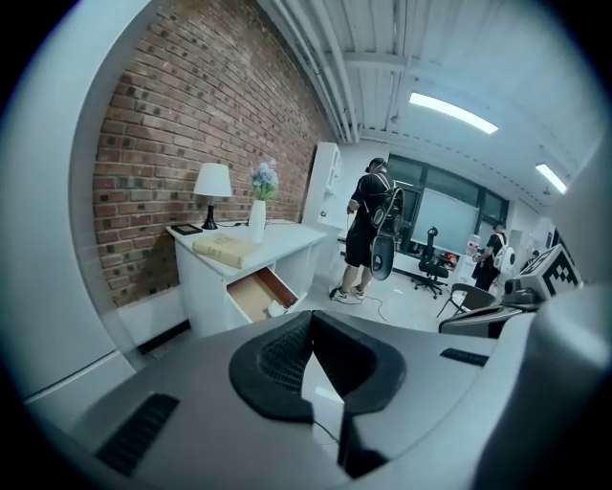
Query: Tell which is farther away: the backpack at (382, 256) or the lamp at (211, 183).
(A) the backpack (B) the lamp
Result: A
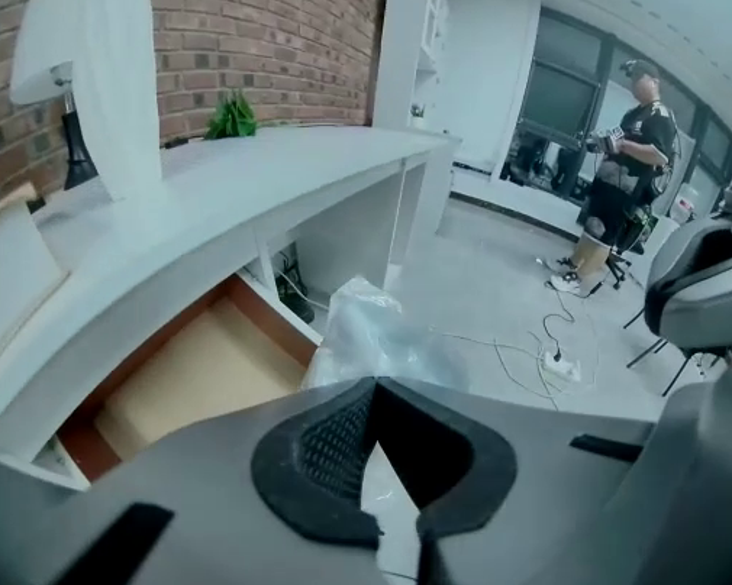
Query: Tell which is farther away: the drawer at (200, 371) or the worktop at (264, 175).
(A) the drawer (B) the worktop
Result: A
